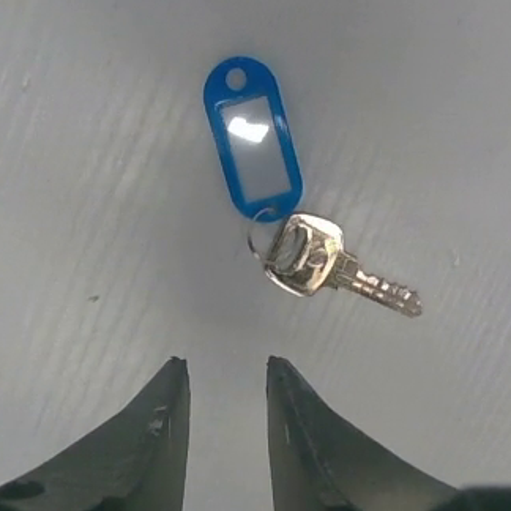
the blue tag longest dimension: 1.9 inches
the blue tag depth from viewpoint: 7.1 inches
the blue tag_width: 0.9 inches
